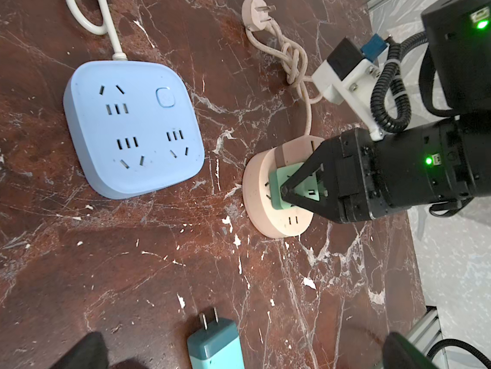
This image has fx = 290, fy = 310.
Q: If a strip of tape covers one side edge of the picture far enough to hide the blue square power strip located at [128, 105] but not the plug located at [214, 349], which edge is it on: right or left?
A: left
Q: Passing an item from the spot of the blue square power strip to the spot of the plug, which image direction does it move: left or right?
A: right
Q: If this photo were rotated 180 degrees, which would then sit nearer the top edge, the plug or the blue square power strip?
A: the plug
